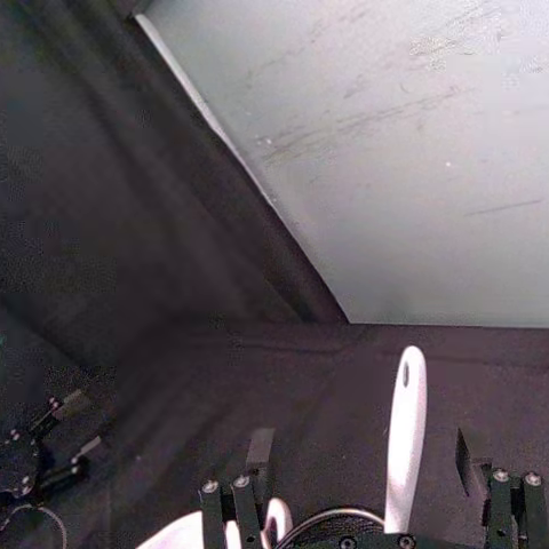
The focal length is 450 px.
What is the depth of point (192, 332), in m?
0.78
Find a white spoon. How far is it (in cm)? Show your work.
Position in the image: (405, 439)
Endpoints: (388, 437), (423, 441)
Apparent span = √((423 − 388)² + (441 − 437)²) = 35 px
True span ≈ 1.4 cm
Depth = focal length × true span ÷ apparent span = 450 × 1.4 ÷ 35 = 18.0 cm
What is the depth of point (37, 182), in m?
0.78
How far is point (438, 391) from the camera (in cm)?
38.5
